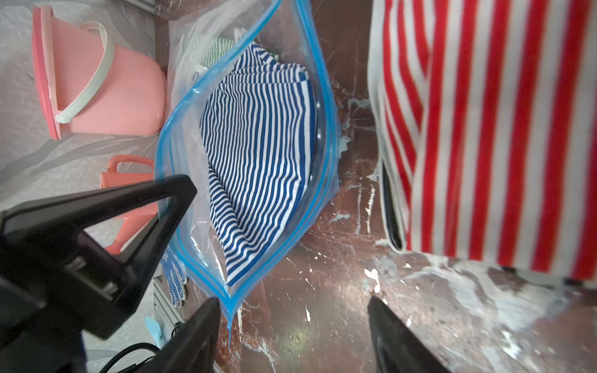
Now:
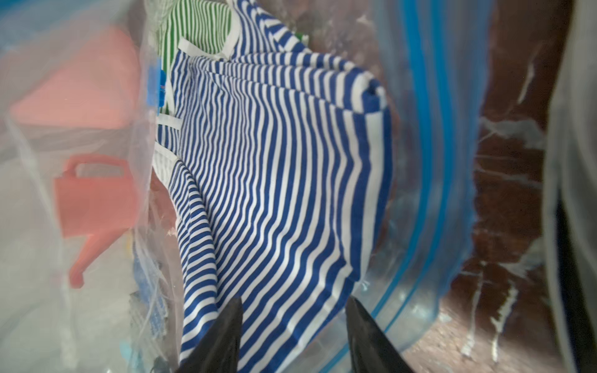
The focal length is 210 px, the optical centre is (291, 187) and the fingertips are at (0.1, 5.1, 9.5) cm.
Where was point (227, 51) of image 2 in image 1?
[229, 68]
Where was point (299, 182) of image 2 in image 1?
[274, 140]
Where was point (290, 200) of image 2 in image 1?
[269, 153]
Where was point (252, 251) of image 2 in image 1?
[251, 194]
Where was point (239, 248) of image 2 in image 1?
[242, 195]
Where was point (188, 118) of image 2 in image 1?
[202, 119]
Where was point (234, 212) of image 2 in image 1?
[236, 174]
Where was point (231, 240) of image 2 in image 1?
[237, 192]
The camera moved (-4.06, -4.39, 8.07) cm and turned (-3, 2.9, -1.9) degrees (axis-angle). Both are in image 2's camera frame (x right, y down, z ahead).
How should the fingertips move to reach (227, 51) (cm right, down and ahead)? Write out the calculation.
In image 1: (229, 68)
Lens distortion: small, but non-square pixels can throw off triangulation
Estimated depth ≈ 18.4 cm
Right of the camera ≈ -5.6 cm
Down from the camera ≈ -11.1 cm
From the fingertips = (right, down, depth) - fingertips = (-5.6, -11.1, 18.4) - (0.1, 5.1, 9.5) = (-5.7, -16.2, 8.9) cm
If I closed now, would that point be between the fingertips? no
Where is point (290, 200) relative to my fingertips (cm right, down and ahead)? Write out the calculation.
In image 1: (269, 153)
Lens distortion: small, but non-square pixels can throw off triangulation
Estimated depth ≈ 14.6 cm
Right of the camera = (x - centre x) * depth / focal length = (290 - 291) * 14.6 / 210 = -0.1 cm
Down from the camera = (y - centre y) * depth / focal length = (200 - 187) * 14.6 / 210 = 0.9 cm
From the fingertips = (right, down, depth) - fingertips = (-0.1, 0.9, 14.6) - (0.1, 5.1, 9.5) = (-0.2, -4.2, 5.1) cm
If I closed now, would that point be between the fingertips? no
